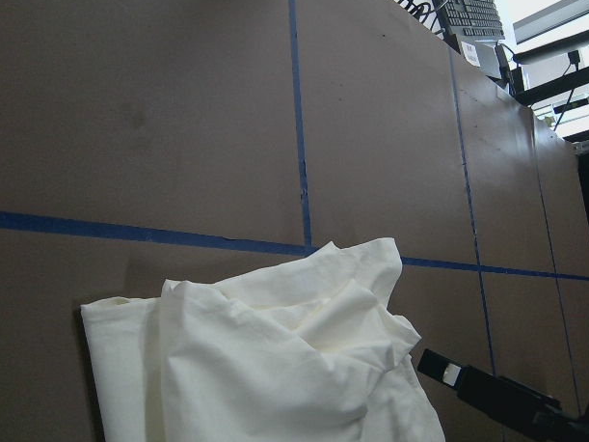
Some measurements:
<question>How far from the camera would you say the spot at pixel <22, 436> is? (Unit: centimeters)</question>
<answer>24.5 centimeters</answer>
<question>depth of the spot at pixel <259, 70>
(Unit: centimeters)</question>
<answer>44.0 centimeters</answer>
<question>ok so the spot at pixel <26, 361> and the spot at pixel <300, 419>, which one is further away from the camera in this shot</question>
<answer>the spot at pixel <300, 419></answer>
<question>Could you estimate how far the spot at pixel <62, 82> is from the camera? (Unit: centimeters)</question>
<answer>29.9 centimeters</answer>
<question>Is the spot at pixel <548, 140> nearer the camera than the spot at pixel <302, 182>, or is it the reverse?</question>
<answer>the spot at pixel <302, 182></answer>
